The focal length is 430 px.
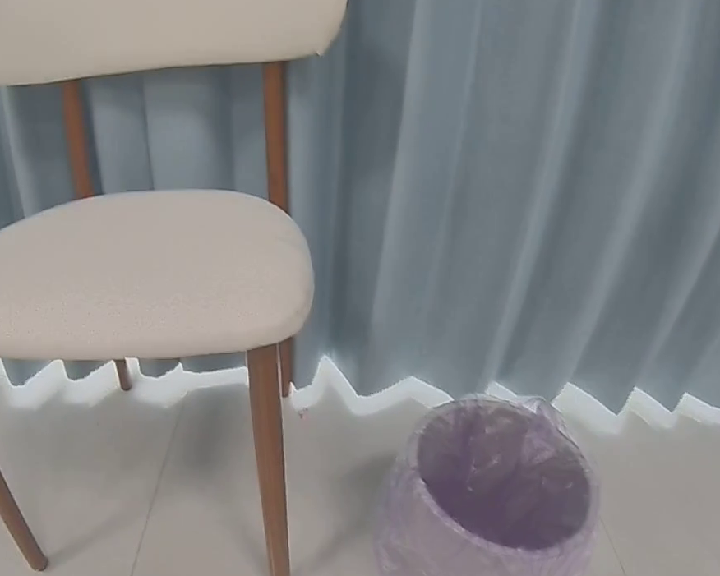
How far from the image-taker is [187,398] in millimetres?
807

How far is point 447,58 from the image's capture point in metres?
0.599

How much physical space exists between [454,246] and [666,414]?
29.83 inches

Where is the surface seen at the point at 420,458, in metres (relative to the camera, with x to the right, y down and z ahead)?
(0.075, 0.197, 0.471)

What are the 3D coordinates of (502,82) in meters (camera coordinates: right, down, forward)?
(0.213, -0.310, 0.618)

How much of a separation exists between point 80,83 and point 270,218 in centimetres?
37.3

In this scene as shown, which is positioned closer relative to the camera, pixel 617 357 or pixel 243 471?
pixel 243 471

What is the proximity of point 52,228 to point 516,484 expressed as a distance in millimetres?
639

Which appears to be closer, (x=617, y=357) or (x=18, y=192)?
(x=18, y=192)

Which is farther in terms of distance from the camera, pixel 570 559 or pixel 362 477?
pixel 362 477

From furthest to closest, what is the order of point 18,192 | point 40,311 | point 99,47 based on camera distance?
point 18,192 > point 99,47 > point 40,311

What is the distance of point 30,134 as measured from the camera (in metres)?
0.524

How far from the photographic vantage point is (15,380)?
0.696 meters

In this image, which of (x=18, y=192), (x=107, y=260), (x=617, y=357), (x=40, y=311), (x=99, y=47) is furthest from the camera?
(x=617, y=357)

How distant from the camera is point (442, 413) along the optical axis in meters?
0.508

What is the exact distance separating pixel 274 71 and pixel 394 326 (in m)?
0.466

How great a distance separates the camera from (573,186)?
70.8 cm

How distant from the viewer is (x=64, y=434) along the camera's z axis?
66.3cm

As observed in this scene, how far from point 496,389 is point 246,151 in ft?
2.306

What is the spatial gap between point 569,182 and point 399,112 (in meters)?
0.326

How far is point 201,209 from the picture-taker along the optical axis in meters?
0.484

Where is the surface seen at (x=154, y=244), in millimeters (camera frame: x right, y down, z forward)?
(-193, -48, 382)

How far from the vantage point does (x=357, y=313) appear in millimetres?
788
